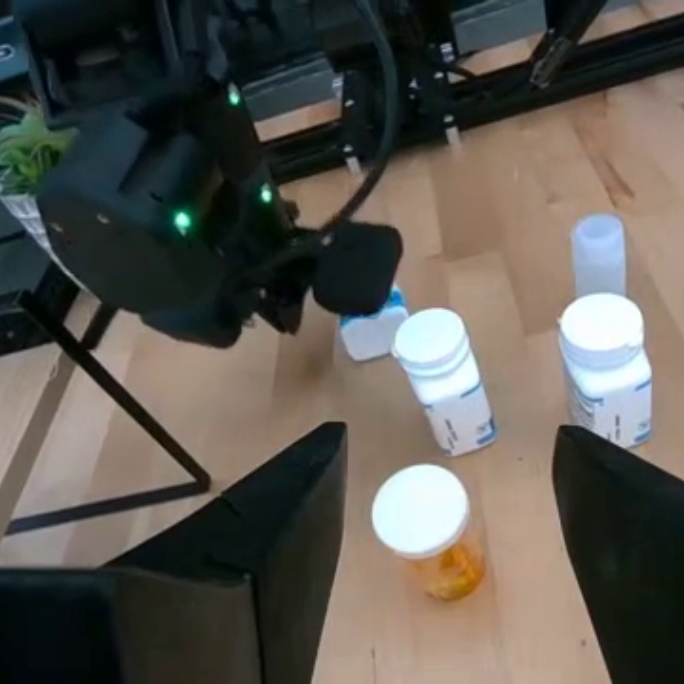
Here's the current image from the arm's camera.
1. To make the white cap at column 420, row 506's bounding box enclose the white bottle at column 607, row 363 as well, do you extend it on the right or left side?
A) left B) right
B)
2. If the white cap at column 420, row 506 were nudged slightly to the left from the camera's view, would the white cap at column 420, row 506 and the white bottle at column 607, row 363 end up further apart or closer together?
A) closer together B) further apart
B)
